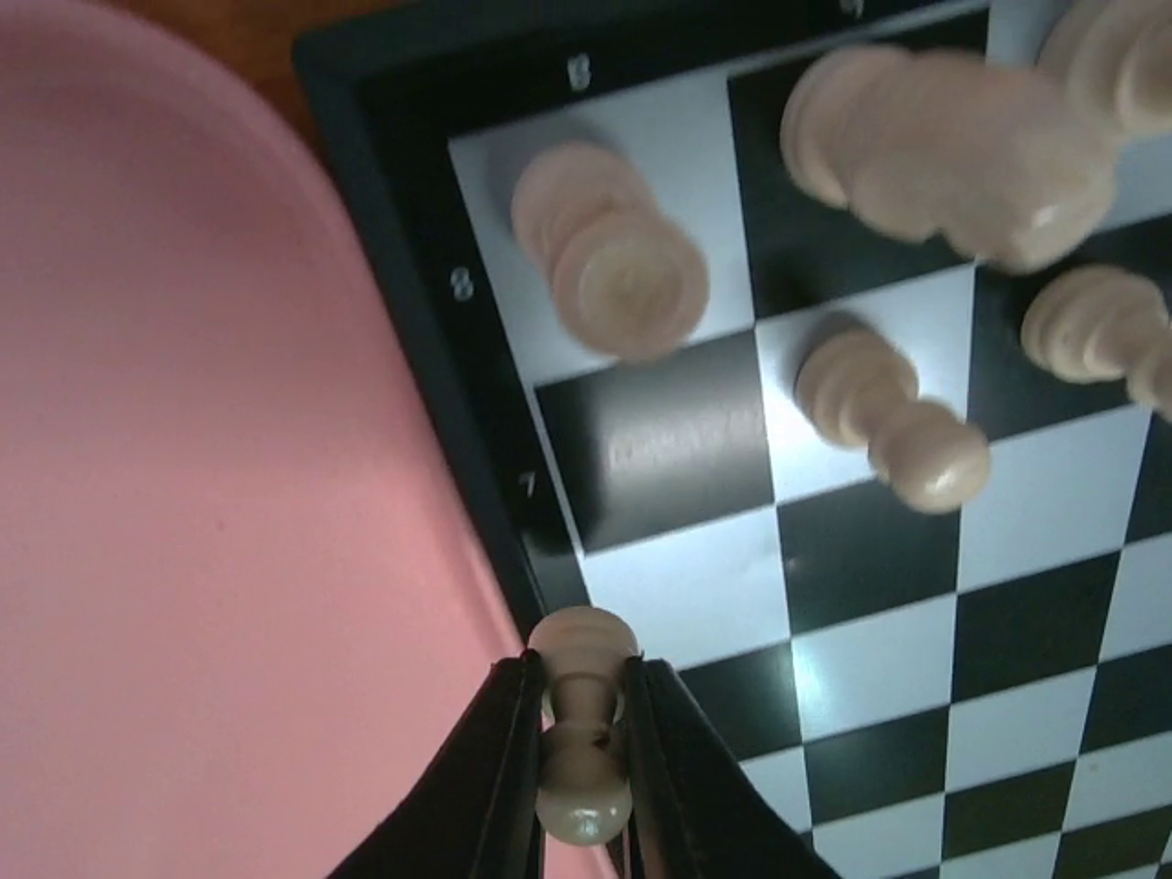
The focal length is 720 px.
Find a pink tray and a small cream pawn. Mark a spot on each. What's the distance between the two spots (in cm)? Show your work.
Pink tray: pixel (253, 621), depth ≈ 12.9 cm
Small cream pawn: pixel (856, 389), depth ≈ 9.5 cm
Offset in the image plane ≈ 10.3 cm
Depth offset = 12.9 - 9.5 = 3.4 cm
Straight-line distance = sqrt(offset in the image plane^2 + depth offset^2) = sqrt(10.3^2 + 3.4^2) = 10.8 cm
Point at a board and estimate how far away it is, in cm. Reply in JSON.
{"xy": [938, 687], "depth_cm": 14.4}
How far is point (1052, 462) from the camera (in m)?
0.118
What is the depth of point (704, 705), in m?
0.137
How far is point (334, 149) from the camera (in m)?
0.081
